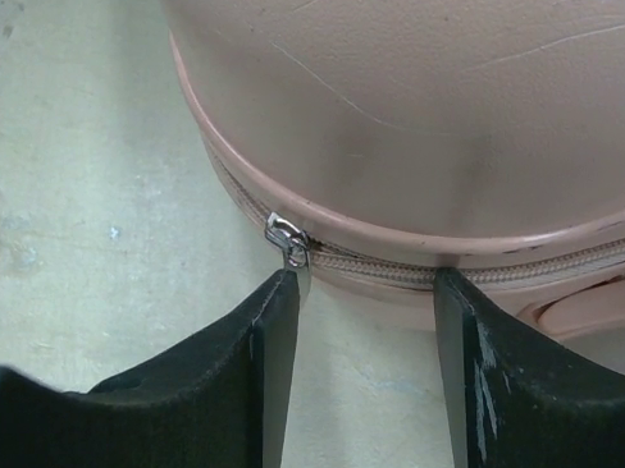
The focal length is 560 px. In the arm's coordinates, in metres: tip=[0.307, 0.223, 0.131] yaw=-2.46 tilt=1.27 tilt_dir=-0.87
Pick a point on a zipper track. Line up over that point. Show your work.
Zipper track: at (329, 257)
Spot straight below the gripper: (373, 410)
Offset right in the image ≈ -0.009 m
Offset up in the image ≈ 0.018 m
Image right, in the arm's axes = (cos(yaw), sin(yaw)) = (cos(-2.46), sin(-2.46)) = (-0.777, -0.630)
Image up, in the arm's axes = (-sin(yaw), cos(yaw)) = (0.630, -0.777)
Move = offset right * image right + offset up * image up = -0.009 * (-0.777, -0.630) + 0.018 * (0.630, -0.777) = (0.018, -0.008) m
New position = tip + move = (0.307, 0.223) + (0.018, -0.008) = (0.325, 0.215) m
Distance to move = sqrt(0.018^2 + (-0.008)^2) = 0.01970 m
Lined up before moving (within 0.02 m)? 0.01970 < 0.02, so yes
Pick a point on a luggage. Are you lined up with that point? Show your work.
Luggage: at (537, 82)
Spot straight below the gripper: (373, 410)
Offset right in the image ≈ 0.033 m
Offset up in the image ≈ 0.021 m
Image right, in the arm's axes = (cos(yaw), sin(yaw)) = (cos(-2.46), sin(-2.46)) = (-0.777, -0.630)
Image up, in the arm's axes = (-sin(yaw), cos(yaw)) = (0.630, -0.777)
Move = offset right * image right + offset up * image up = 0.033 * (-0.777, -0.630) + 0.021 * (0.630, -0.777) = (-0.012, -0.037) m
New position = tip + move = (0.307, 0.223) + (-0.012, -0.037) = (0.295, 0.186) m
Distance to move = sqrt((-0.012)^2 + (-0.037)^2) = 0.039 m
Lined up (within 0.02 m)? 0.039 >= 0.02, so no
